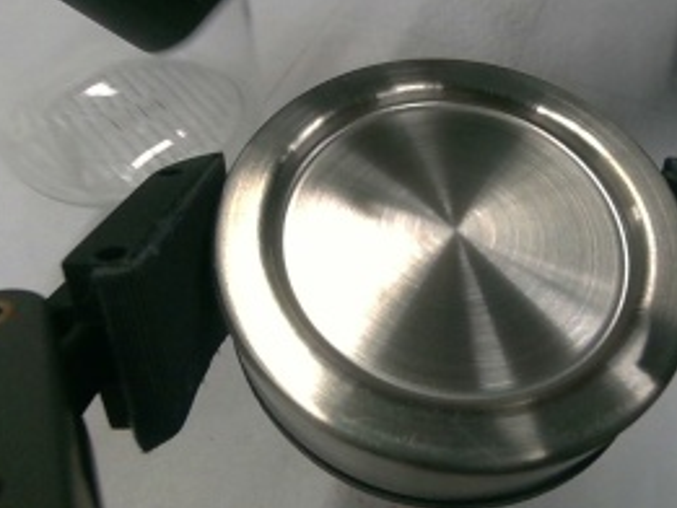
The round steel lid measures 0.071 meters across.
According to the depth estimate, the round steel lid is 0.086 meters from the camera.
